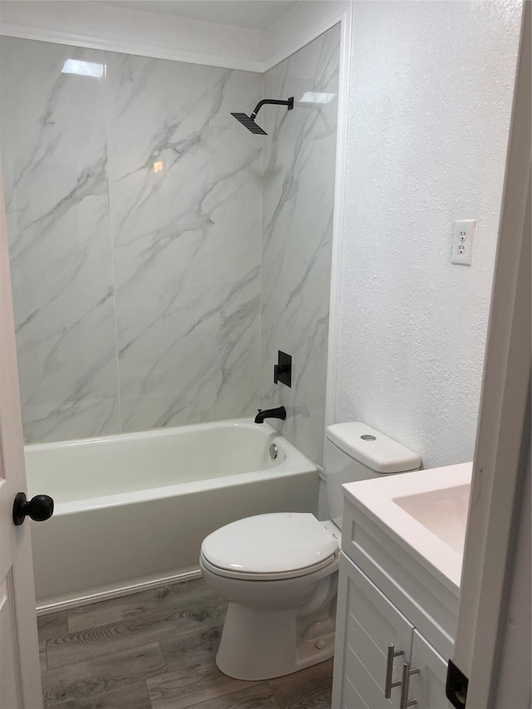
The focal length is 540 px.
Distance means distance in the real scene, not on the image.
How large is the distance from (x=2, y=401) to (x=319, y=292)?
1.55 metres

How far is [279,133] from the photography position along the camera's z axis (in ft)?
8.52

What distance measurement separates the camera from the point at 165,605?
2199mm

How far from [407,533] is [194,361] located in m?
1.94

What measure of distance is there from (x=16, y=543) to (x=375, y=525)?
0.75 m

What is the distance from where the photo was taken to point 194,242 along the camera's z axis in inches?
110

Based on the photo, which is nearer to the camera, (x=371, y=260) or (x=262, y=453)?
(x=371, y=260)

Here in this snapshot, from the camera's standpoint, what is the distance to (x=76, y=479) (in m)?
2.73

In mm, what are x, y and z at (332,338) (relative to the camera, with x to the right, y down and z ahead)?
(270, -64, 2223)

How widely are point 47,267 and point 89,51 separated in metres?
0.98

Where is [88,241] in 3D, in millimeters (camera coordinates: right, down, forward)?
(-847, -539, 2600)

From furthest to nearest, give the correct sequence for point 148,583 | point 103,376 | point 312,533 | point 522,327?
point 103,376 → point 148,583 → point 312,533 → point 522,327

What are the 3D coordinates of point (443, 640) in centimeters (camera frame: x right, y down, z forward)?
(33, 53, 102)

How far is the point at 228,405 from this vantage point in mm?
3051

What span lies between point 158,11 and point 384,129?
1.33 m

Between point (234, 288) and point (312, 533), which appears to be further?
point (234, 288)

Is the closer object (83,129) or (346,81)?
(346,81)

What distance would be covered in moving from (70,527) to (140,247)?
1339mm

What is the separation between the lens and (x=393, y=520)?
1174mm

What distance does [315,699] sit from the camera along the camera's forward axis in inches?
69.5

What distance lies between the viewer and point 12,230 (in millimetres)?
2477

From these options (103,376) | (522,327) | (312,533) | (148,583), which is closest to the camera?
(522,327)

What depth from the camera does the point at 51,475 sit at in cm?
268
